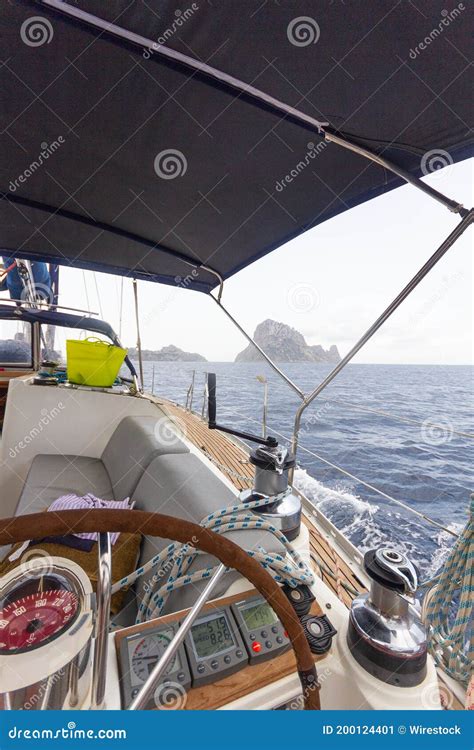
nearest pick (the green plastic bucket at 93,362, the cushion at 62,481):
cushion
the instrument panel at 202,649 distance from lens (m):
0.8
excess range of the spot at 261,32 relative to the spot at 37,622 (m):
0.3
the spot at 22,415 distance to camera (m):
2.4
